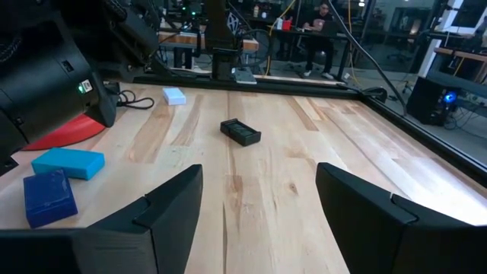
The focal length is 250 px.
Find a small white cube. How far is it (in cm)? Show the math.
Location: (175, 97)
Endpoints: (164, 96), (184, 96)
Apparent span = 184 - 164 = 20 px
True span ≈ 3.8 cm
Depth = focal length * true span / apparent span = 250 * 3.8 / 20 = 47.5 cm
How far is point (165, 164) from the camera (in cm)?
31.5
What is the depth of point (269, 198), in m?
0.278
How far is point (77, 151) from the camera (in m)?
0.293
